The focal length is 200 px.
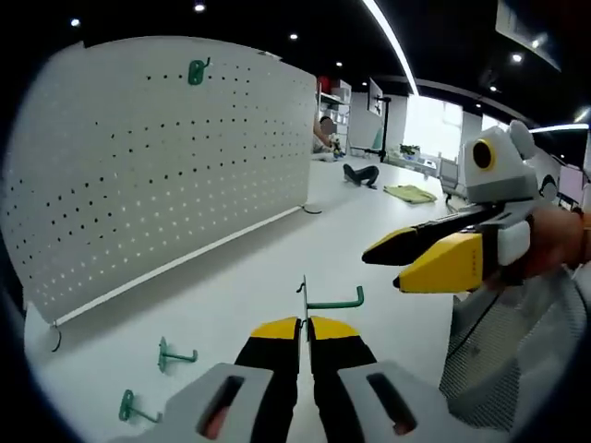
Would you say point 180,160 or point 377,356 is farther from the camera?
point 180,160

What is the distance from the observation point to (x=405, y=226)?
1.597ft

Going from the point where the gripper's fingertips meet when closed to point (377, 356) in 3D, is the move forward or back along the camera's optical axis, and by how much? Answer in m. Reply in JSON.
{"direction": "forward", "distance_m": 0.051}

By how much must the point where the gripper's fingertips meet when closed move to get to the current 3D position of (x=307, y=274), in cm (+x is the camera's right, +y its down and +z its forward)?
(1.4, 2.7, 18.2)

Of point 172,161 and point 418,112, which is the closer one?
point 172,161

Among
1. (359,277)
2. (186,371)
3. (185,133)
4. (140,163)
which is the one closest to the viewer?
(186,371)

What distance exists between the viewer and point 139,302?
0.202m

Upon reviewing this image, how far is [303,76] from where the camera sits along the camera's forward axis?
0.366 m

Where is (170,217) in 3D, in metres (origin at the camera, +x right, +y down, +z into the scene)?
(-0.207, -0.014, 0.262)

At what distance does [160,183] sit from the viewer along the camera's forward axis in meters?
0.230

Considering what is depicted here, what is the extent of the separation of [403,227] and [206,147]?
1.638 ft

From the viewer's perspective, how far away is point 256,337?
0.252 ft

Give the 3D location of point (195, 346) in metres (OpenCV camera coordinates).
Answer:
(-0.121, 0.140, 0.170)

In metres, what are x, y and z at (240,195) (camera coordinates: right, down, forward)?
(-0.117, -0.061, 0.368)

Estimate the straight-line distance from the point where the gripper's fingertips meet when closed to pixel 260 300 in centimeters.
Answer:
14.6

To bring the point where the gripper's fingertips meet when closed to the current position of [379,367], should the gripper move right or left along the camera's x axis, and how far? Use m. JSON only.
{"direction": "right", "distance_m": 0.030}

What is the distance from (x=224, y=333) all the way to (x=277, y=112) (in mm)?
404

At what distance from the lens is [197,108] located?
0.229 meters

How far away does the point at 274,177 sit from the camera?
42.7cm

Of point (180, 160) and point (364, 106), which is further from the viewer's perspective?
point (364, 106)

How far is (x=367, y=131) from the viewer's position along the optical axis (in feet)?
14.919

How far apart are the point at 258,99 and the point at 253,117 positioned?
4.0 cm

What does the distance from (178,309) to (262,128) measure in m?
0.349

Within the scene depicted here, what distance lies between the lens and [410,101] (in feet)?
12.832

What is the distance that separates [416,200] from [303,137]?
1.753 feet

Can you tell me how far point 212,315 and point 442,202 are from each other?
0.992 m

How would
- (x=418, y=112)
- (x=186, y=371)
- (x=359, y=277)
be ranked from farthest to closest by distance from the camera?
(x=418, y=112) → (x=359, y=277) → (x=186, y=371)
